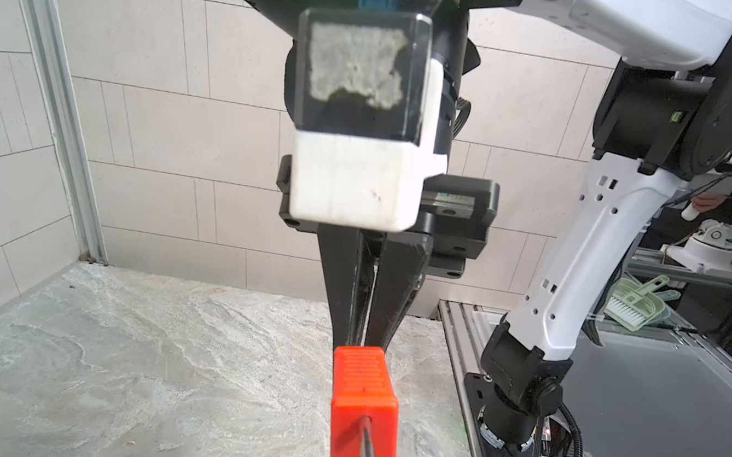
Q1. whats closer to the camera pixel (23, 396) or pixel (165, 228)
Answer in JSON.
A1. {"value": "pixel (23, 396)"}

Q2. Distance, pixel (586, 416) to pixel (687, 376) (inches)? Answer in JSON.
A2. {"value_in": 11.3}

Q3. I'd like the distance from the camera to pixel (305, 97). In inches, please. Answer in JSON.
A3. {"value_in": 3.6}

